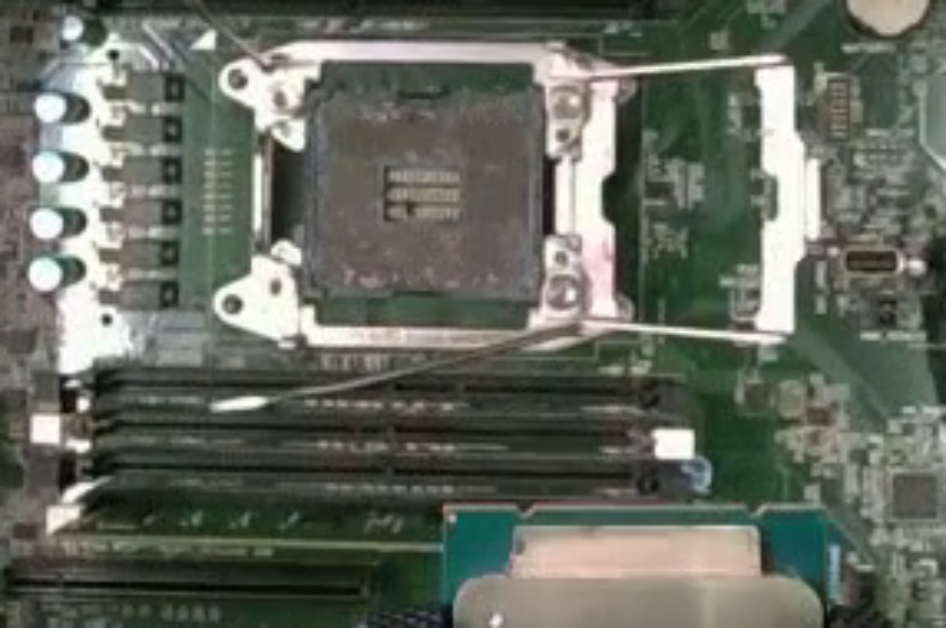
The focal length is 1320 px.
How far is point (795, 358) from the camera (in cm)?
32.3
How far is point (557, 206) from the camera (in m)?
0.320
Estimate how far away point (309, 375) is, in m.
0.323
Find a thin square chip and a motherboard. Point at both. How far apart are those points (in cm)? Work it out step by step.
Thin square chip: pixel (425, 180), depth ≈ 32.4 cm
Motherboard: pixel (292, 193), depth ≈ 32.5 cm
Offset in the image plane ≈ 3.3 cm
Depth offset = 32.5 − 32.4 = 0.1 cm
Total distance = √(offset in the image plane² + depth offset²) = √(3.3² + 0.1²) = 3.3 cm
